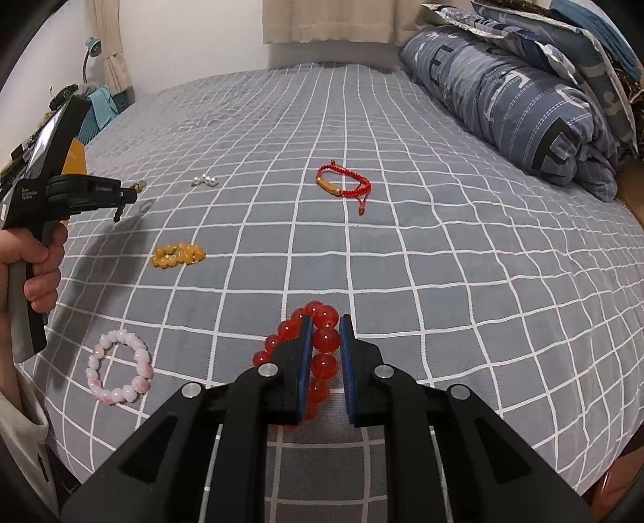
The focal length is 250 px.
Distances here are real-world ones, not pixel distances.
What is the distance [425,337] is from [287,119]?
1.740 feet

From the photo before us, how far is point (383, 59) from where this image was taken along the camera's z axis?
0.820 m

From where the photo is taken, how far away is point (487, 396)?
124 millimetres

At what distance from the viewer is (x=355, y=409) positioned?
0.061 meters

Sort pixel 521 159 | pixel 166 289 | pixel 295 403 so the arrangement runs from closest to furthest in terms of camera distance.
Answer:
pixel 295 403 → pixel 166 289 → pixel 521 159

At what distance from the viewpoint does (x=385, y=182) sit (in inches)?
11.04

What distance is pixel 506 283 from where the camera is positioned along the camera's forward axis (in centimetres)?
18.2

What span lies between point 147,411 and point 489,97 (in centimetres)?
69.0

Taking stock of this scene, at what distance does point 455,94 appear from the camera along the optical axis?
484 millimetres

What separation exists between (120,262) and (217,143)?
0.307 m

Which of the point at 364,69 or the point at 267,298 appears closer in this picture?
the point at 267,298

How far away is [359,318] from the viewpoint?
0.171m

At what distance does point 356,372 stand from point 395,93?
2.854 ft

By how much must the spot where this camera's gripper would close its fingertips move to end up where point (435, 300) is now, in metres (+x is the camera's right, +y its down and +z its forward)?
(0.081, -0.006, 0.049)

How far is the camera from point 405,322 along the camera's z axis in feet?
0.551

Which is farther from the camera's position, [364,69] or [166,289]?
[364,69]

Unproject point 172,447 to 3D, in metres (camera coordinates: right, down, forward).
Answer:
(-0.037, 0.044, 0.037)

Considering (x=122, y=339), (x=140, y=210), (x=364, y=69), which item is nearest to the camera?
(x=122, y=339)

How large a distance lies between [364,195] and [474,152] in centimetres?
30.7

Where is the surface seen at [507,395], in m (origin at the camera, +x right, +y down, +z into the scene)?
(0.123, 0.093, 0.120)

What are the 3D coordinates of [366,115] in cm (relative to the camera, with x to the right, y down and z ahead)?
(8.8, -34.7, 51.2)

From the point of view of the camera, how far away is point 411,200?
0.257m

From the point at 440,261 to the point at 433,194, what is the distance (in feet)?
0.337

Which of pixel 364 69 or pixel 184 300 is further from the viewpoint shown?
pixel 364 69

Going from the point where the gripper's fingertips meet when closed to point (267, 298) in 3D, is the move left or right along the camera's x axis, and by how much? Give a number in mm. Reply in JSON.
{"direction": "left", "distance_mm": 48}

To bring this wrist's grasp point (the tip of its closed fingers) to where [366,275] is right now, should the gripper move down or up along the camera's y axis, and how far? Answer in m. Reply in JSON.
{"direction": "up", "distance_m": 0.026}

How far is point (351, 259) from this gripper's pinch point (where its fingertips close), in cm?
8.7
